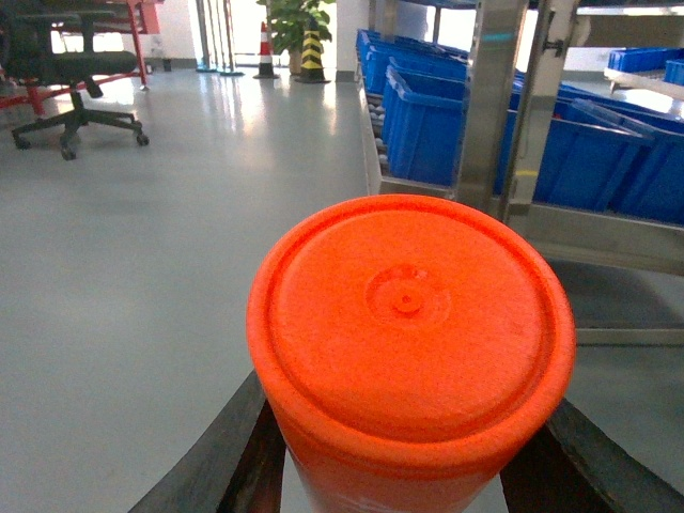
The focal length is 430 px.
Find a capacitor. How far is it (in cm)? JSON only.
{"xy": [412, 343], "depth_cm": 6.3}
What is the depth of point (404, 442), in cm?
5.7
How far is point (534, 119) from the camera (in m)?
0.63
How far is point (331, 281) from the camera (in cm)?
6.6
